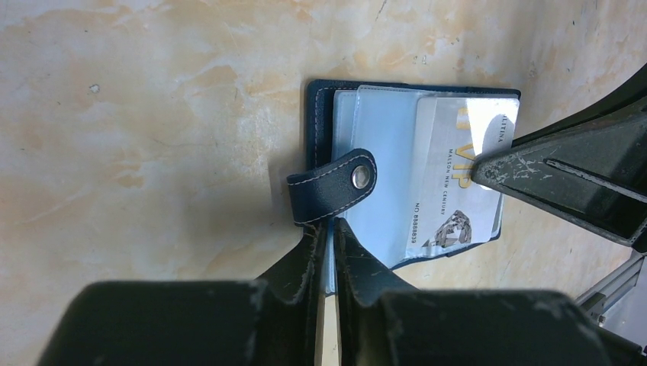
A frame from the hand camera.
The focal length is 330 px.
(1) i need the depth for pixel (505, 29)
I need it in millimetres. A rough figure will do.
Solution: 202
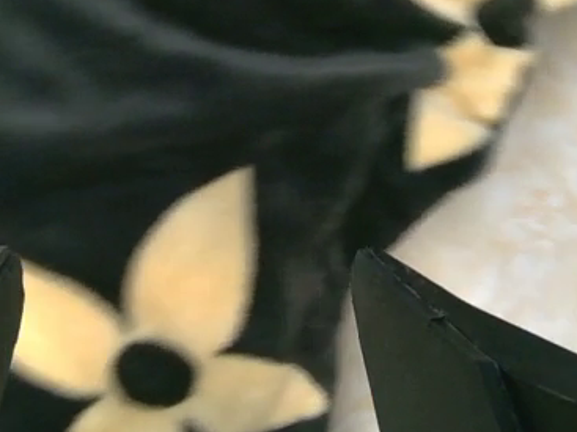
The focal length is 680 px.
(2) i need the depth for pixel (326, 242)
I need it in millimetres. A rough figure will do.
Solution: 278
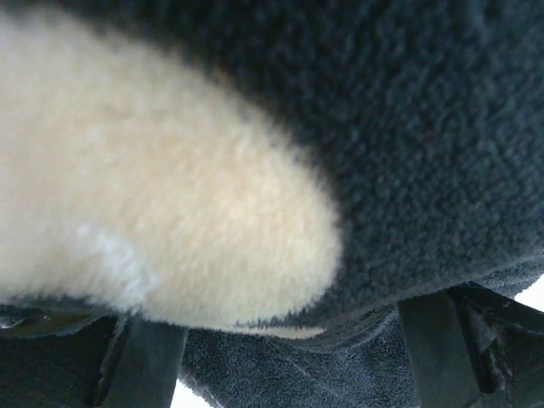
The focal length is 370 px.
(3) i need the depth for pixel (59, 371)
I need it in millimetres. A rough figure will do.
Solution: 62
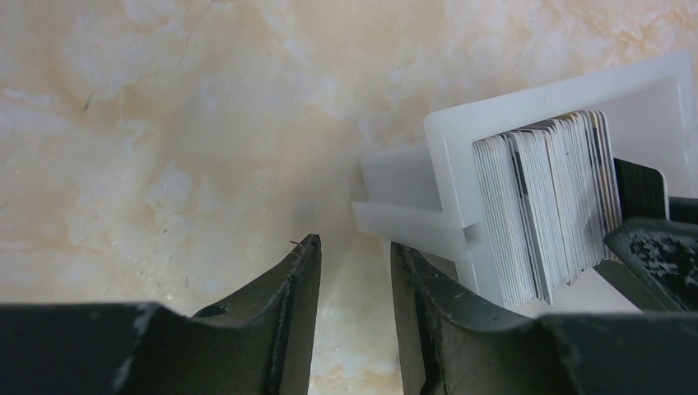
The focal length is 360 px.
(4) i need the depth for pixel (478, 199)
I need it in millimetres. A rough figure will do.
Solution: 98
